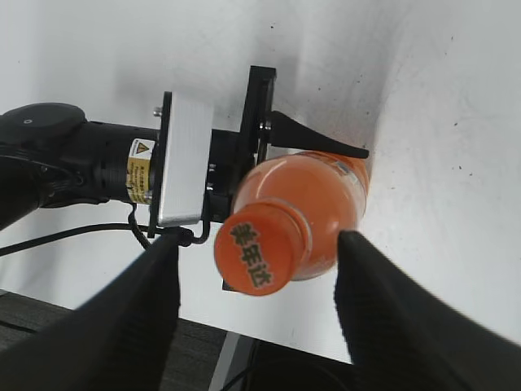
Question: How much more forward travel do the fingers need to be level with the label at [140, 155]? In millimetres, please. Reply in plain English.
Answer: Looking down the gripper's axis, the fingertips are behind the label at [140, 155] by 165 mm.

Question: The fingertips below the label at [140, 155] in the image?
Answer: Yes.

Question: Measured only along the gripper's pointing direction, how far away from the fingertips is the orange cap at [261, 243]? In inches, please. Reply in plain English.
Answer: Counting only the direction the gripper points, the orange cap at [261, 243] is ahead of the jaw tips by 0.5 in.

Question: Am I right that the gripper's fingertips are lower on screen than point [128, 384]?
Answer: No.

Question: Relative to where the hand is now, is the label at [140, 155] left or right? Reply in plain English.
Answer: The lateral correction needed for the label at [140, 155] is to the left.

